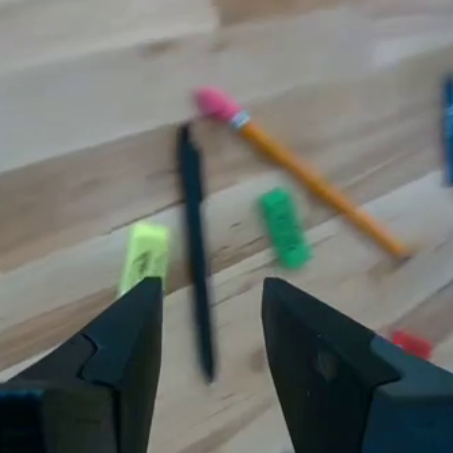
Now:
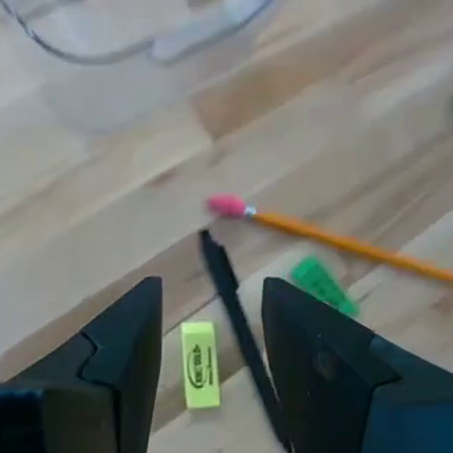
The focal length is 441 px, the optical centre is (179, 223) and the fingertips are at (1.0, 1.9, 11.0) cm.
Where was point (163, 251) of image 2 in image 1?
[132, 135]
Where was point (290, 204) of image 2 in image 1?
[277, 125]
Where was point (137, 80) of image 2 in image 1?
out of view
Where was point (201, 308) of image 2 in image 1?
[157, 212]
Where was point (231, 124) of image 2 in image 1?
[242, 13]
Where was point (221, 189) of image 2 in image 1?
[215, 83]
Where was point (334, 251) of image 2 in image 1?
[303, 190]
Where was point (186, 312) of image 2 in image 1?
[141, 212]
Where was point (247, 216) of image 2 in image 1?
[233, 124]
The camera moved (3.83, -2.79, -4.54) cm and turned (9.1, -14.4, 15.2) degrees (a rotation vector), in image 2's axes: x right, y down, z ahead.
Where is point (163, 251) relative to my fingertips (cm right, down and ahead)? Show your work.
Match in image 1: (132, 135)
Lens distortion: small
Corrected for the turn = (132, 135) rotated by (-9.1, 14.4, -15.2) degrees = (230, 206)
Parallax in x = 230 - 163 = 67 px
Pixels from centre = 230 - 179 = 51 px
Depth = (focal length * move right - pixels from centre * move ahead) / parallax = (441 * 3.83 - 51 * (-4.54)) / 67 = (1689.03 - (-231.54)) / 67 = 1920.57 / 67 = 28.7 cm
Right of the camera = (x - centre x) * depth / focal length = (163 - 179) * 28.7 / 441 = -1.0 cm
Down from the camera = (y - centre y) * depth / focal length = (251 - 223) * 28.7 / 441 = 1.8 cm
From the fingertips = (right, down, depth) - fingertips = (-1.0, 1.8, 28.7) - (1.0, 1.9, 11.0) = (-2.0, -0.1, 17.7) cm
Between the fingers? no
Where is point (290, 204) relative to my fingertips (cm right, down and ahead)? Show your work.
Match in image 1: (277, 125)
Lens distortion: small
Corrected for the turn = (277, 125) rotated by (-9.1, 14.4, -15.2) degrees = (374, 152)
Parallax in x = 374 - 290 = 84 px
Pixels from centre = 374 - 179 = 195 px
Depth = (focal length * move right - pixels from centre * move ahead) / parallax = (441 * 3.83 - 195 * (-4.54)) / 84 = (1689.03 - (-885.3)) / 84 = 2574.33 / 84 = 30.6 cm
Right of the camera = (x - centre x) * depth / focal length = (290 - 179) * 30.6 / 441 = 7.7 cm
Down from the camera = (y - centre y) * depth / focal length = (204 - 223) * 30.6 / 441 = -1.3 cm
From the fingertips = (right, down, depth) - fingertips = (7.7, -1.3, 30.6) - (1.0, 1.9, 11.0) = (6.7, -3.2, 19.6) cm
Between the fingers? no
